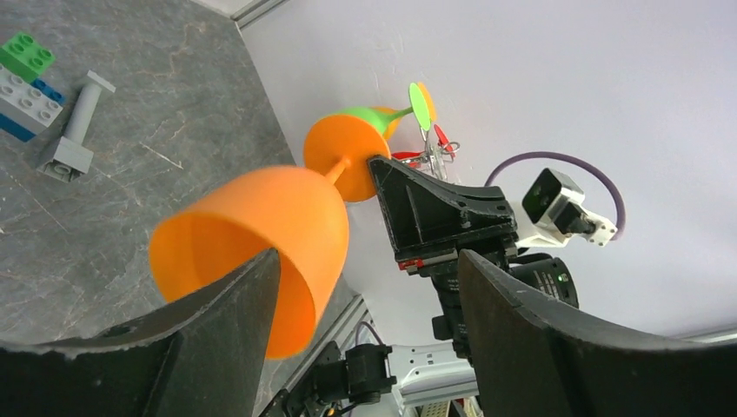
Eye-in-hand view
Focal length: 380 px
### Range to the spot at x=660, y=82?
approx. 70.3 cm

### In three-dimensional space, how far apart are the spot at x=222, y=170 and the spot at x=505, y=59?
approx. 59.2 cm

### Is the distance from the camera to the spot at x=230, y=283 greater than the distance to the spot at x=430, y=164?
no

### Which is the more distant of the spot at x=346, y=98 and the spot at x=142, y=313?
the spot at x=346, y=98

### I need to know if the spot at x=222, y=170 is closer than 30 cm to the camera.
no

